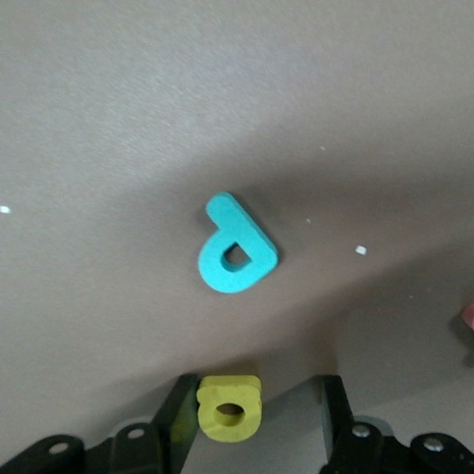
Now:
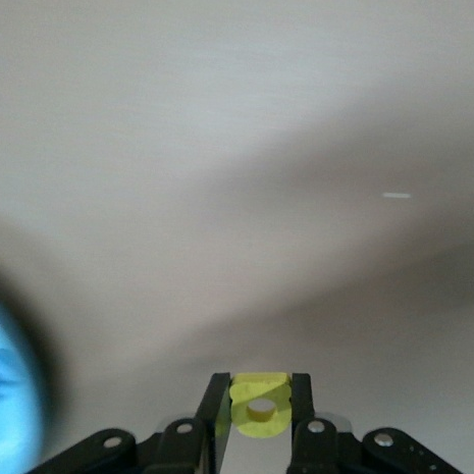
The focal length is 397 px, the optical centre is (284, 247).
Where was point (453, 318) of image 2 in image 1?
[124, 381]
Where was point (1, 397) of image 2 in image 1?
out of view
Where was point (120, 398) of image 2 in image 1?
out of view
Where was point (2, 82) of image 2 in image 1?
out of view
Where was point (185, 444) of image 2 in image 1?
on the gripper
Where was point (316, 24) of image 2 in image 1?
out of view
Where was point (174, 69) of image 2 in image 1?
out of view
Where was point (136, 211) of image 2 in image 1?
out of view
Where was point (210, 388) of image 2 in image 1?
on the gripper
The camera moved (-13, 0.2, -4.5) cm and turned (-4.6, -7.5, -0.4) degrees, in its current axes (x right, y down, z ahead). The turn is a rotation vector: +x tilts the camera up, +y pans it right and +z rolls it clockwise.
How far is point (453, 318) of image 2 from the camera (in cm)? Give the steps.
In image 1: (124, 381)
Lens distortion: small
Corrected for the turn = (124, 381) rotated by (4.6, 7.5, 0.4) degrees = (184, 341)
Parallax in x = 184 - 453 = -269 px
Pixels from centre = 184 - 284 = -100 px
Depth = (focal length * move right - pixels from centre * move ahead) / parallax = (397 * (-13) - (-100) * (-4.5)) / (-269) = (-5161 - 450) / (-269) = -5611 / (-269) = 20.9 cm
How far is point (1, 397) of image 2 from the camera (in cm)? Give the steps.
In image 1: out of view, so can't triangulate
Estimated depth: about 24.0 cm
